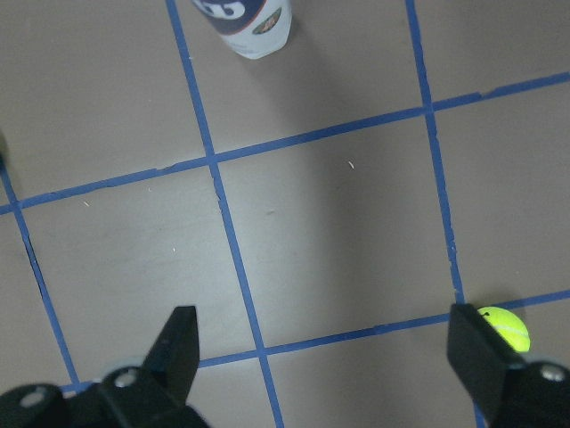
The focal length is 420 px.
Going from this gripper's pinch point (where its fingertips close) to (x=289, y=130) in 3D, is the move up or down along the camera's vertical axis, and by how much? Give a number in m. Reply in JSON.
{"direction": "up", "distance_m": 0.128}

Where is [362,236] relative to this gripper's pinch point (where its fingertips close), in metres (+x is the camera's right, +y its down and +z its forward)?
(0.068, -0.011, 0.311)

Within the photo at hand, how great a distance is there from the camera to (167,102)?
45.3cm

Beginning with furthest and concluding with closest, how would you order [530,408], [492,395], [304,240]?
[304,240], [492,395], [530,408]

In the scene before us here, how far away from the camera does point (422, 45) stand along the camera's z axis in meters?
0.431

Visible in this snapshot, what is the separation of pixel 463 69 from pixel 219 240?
0.322m

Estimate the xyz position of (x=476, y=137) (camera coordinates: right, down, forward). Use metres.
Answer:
(0.198, -0.080, 0.446)

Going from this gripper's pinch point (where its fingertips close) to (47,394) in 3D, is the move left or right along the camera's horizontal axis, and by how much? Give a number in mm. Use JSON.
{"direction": "left", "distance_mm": 67}

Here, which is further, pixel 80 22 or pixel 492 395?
pixel 80 22

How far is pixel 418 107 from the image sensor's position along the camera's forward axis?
0.443m

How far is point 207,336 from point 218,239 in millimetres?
122

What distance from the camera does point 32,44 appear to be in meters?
0.447

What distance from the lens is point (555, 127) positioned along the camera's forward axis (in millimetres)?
441

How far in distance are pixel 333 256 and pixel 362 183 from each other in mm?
89

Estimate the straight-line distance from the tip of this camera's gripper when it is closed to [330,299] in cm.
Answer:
33.4

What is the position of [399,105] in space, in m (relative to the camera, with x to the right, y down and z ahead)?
(0.114, -0.114, 0.443)

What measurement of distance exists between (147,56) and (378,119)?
0.839 feet

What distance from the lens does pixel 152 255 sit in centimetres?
48.5

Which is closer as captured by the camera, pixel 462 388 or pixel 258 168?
pixel 258 168

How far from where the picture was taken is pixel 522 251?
1.528ft

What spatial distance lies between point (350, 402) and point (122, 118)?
427 millimetres

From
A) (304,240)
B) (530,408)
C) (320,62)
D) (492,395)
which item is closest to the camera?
(530,408)

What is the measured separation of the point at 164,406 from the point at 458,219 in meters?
0.433

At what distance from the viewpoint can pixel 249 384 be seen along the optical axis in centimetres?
51.0

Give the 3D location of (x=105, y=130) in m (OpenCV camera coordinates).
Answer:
(-0.207, -0.091, 0.461)

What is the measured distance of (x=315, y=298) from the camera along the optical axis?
1.595 feet

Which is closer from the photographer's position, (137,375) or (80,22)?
(137,375)
